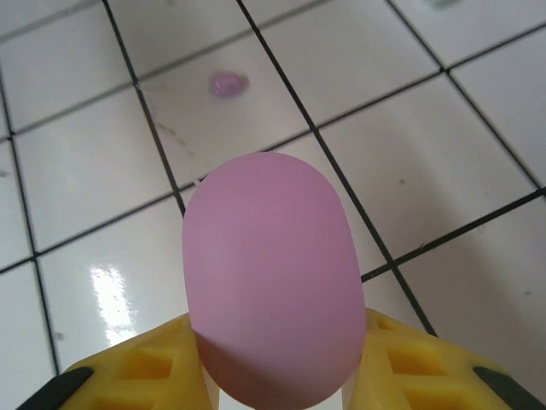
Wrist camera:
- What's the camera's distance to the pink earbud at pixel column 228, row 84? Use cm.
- Around 24.2 centimetres.
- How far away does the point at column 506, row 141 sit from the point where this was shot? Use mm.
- 209 millimetres or so.
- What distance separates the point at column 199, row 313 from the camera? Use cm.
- Around 7.6 centimetres.
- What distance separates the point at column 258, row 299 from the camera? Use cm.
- Close to 7.4 centimetres.
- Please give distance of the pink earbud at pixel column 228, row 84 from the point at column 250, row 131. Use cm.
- 4.3 centimetres or so.
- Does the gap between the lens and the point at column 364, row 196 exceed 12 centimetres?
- Yes
